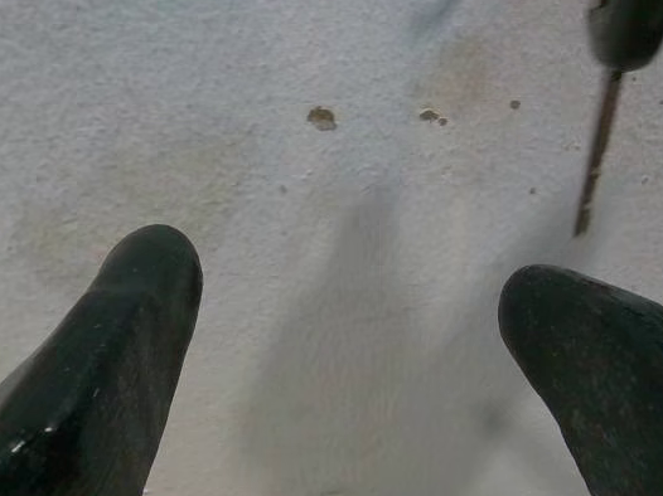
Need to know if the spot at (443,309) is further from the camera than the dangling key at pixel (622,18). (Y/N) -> Y.
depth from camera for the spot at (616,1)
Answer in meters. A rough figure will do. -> About 0.11 m.
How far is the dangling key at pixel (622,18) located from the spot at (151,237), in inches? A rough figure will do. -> That's roughly 4 in.
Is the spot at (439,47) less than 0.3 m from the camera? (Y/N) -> Y.
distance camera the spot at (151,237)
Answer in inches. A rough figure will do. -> Depth: 4 in.
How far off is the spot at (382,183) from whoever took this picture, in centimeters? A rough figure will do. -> 17 cm.
